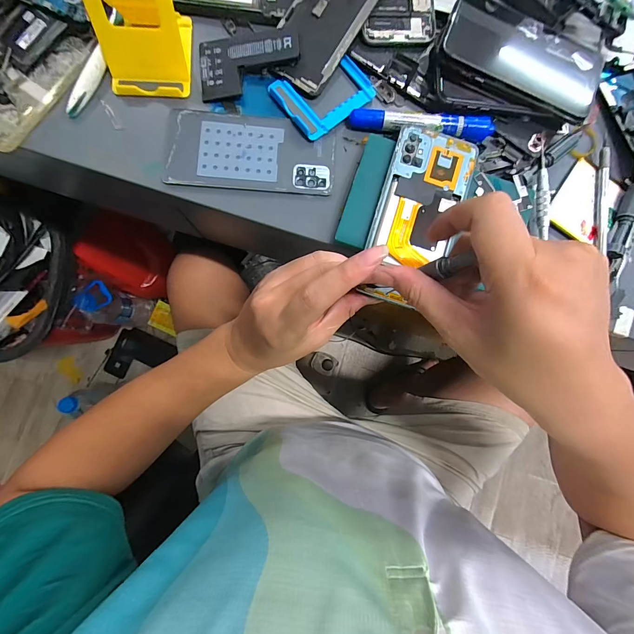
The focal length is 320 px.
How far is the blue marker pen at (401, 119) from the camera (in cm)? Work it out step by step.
Edges: (346, 121), (495, 130)
True span across the line of sight ≈ 14.1 cm
Span in the image = sqrt((495 - 346)^2 + (130 - 121)^2) = 149 px
Depth = focal length * true span / span in the image = 320 * 14.1 / 149 = 30.3 cm
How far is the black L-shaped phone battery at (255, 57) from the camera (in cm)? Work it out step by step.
Edges: (199, 71), (298, 57)
True span across the line of sight ≈ 9.4 cm
Span in the image = sqrt((298 - 199)^2 + (71 - 57)^2) = 100 px
Depth = focal length * true span / span in the image = 320 * 9.4 / 100 = 30.1 cm
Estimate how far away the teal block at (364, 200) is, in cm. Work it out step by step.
Edges: (383, 136), (348, 246)
True span across the line of sight ≈ 10.7 cm
Span in the image = sqrt((383 - 348)^2 + (246 - 136)^2) = 115 px
Depth = focal length * true span / span in the image = 320 * 10.7 / 115 = 29.8 cm
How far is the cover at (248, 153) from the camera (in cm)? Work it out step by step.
Edges: (168, 146), (334, 160)
True span across the line of sight ≈ 15.8 cm
Span in the image = sqrt((334 - 168)^2 + (160 - 146)^2) = 167 px
Depth = focal length * true span / span in the image = 320 * 15.8 / 167 = 30.3 cm
